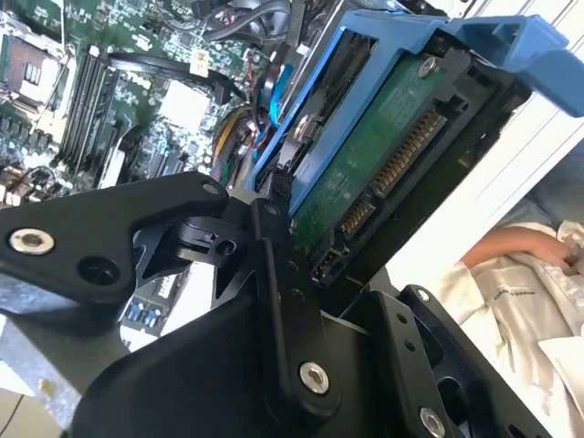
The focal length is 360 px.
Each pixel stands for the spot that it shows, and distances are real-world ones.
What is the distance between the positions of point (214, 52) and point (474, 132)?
13.99 inches

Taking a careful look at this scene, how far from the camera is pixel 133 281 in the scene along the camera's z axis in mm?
67

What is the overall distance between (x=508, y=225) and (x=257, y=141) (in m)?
0.668

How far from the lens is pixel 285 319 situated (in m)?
0.072

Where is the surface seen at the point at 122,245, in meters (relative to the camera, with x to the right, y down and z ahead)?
(-0.034, 0.005, 0.072)

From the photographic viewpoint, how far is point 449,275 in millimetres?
605

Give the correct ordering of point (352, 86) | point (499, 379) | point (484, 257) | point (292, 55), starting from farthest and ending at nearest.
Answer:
point (484, 257), point (292, 55), point (352, 86), point (499, 379)

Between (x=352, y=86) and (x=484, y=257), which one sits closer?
(x=352, y=86)

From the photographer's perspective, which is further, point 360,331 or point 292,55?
point 292,55

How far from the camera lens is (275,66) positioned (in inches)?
11.60

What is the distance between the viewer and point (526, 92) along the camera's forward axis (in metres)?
0.077

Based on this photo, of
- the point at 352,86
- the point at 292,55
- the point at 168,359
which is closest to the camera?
the point at 168,359

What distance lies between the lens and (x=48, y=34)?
1.201 feet

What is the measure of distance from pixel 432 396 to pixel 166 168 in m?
0.421

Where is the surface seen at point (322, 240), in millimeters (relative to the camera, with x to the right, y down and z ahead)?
(10, 7, 110)

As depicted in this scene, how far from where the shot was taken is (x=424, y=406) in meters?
0.071

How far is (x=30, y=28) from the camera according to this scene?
0.359 metres

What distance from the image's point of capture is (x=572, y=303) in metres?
0.578

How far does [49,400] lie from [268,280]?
0.146ft

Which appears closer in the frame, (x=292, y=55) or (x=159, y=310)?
(x=292, y=55)

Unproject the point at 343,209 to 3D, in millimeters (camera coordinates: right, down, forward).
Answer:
(15, -3, 106)

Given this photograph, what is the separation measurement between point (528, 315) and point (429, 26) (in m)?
0.636
